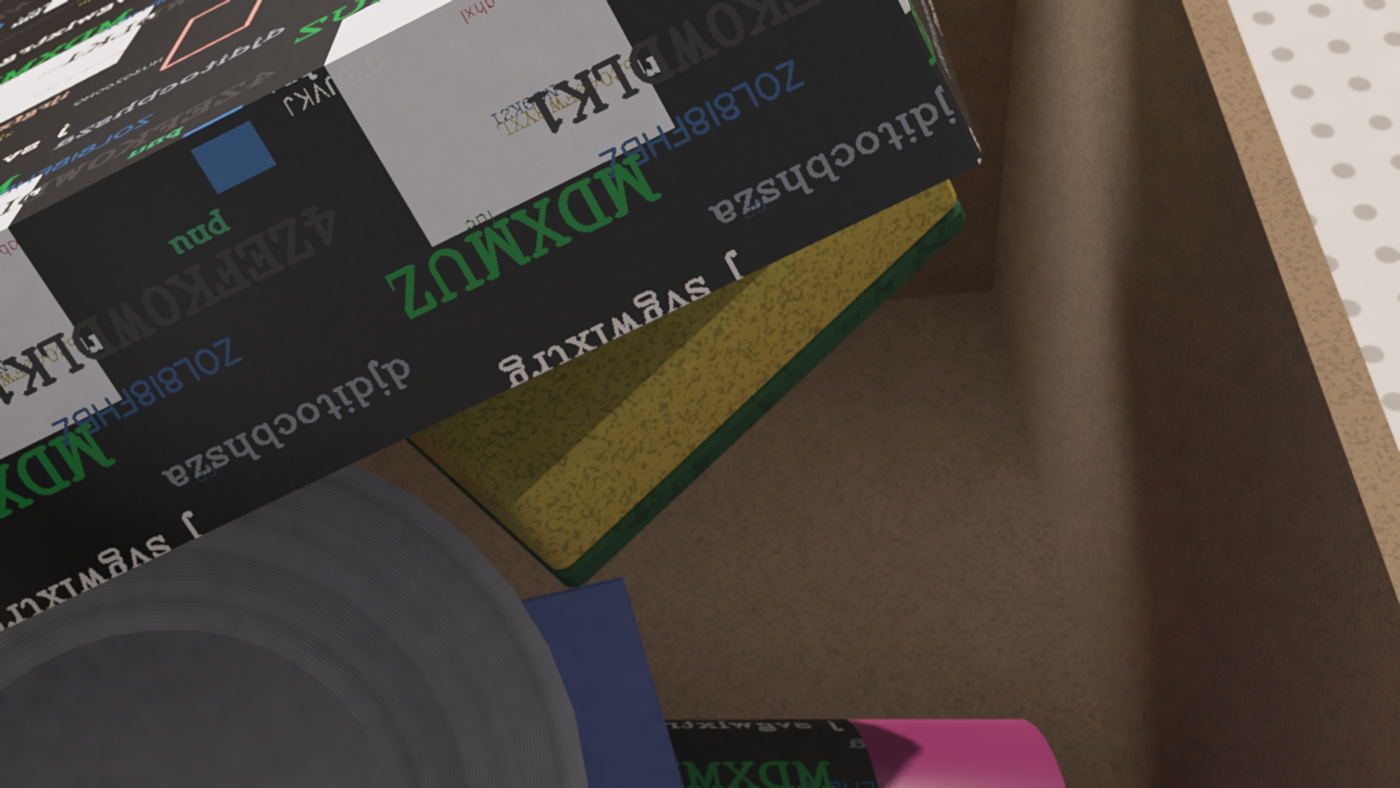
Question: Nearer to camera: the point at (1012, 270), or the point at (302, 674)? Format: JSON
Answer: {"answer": "point at (302, 674)"}

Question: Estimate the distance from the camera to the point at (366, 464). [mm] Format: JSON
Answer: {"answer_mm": 713}

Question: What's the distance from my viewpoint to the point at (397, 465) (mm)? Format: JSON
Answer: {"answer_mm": 712}

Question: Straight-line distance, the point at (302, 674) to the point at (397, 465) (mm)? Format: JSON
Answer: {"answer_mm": 256}

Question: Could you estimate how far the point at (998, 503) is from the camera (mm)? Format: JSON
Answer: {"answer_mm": 698}

